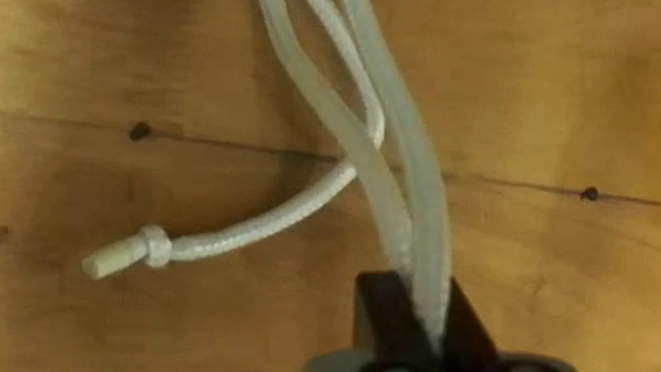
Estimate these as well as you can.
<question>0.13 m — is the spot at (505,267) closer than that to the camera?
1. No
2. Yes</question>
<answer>1</answer>
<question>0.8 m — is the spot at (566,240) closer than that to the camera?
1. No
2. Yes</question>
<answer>2</answer>
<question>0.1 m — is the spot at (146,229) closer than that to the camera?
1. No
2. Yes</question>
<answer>1</answer>
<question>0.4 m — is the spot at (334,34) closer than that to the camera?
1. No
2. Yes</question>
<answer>2</answer>
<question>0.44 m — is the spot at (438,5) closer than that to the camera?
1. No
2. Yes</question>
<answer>2</answer>
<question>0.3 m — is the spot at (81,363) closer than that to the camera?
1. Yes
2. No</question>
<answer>1</answer>
